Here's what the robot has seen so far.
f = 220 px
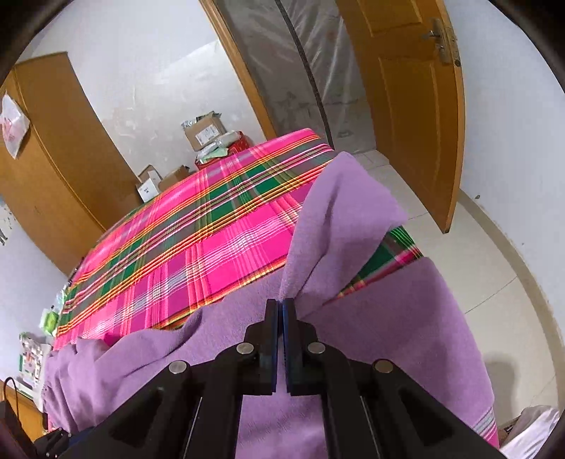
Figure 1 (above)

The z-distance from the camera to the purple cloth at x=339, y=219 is 0.186m.
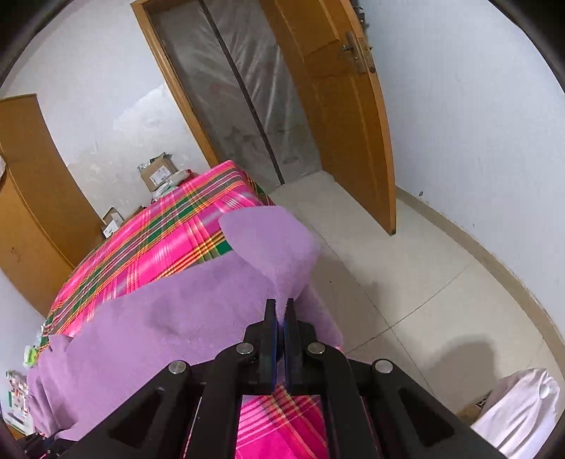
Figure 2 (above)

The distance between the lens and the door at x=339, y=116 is 0.997m.
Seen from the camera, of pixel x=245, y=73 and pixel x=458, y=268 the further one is pixel x=245, y=73.
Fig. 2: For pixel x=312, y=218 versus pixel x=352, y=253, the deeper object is pixel x=312, y=218.
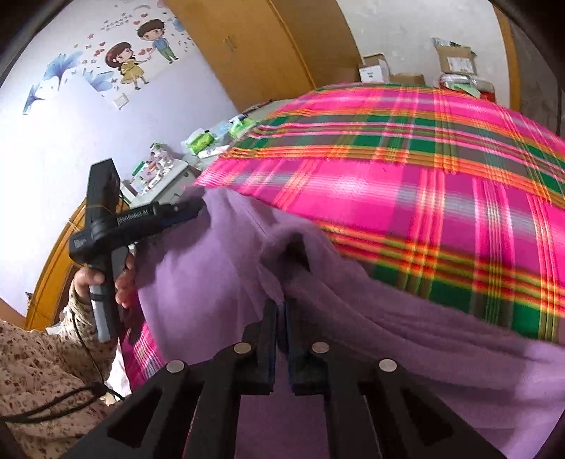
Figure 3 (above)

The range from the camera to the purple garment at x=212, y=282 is 0.188m.
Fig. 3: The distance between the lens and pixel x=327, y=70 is 0.826m.
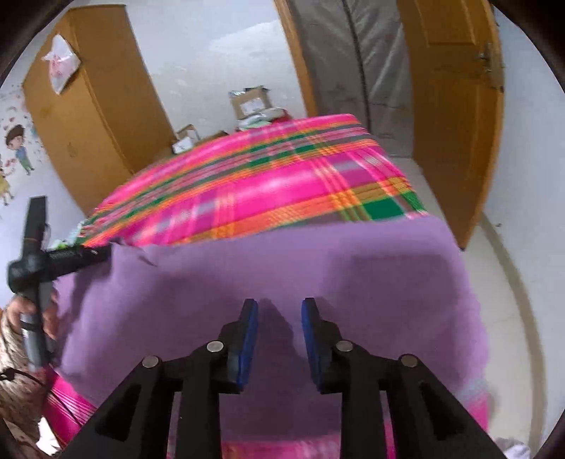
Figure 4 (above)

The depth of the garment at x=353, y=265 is 0.156m.
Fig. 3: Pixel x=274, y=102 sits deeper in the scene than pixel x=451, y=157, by 0.836m.
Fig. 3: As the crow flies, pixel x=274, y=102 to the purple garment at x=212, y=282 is 1.180m.
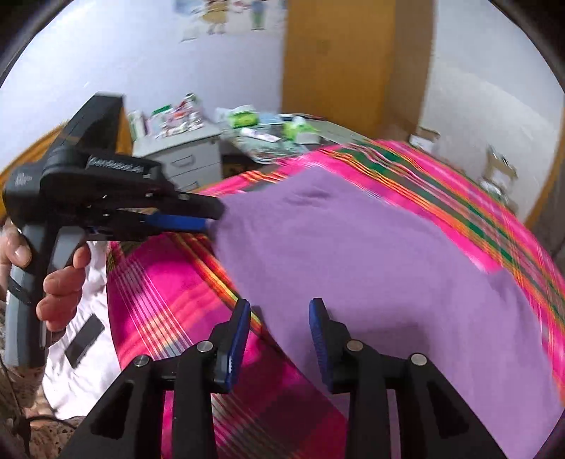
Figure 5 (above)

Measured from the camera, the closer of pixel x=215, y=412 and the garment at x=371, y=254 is pixel x=215, y=412.
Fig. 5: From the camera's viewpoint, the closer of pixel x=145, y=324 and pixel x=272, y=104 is pixel x=145, y=324.
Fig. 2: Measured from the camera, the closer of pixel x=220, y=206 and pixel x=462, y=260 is pixel x=220, y=206.
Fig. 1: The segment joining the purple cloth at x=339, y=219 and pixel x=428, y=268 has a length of 0.090m.
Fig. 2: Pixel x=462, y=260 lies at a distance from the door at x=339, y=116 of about 0.991m.
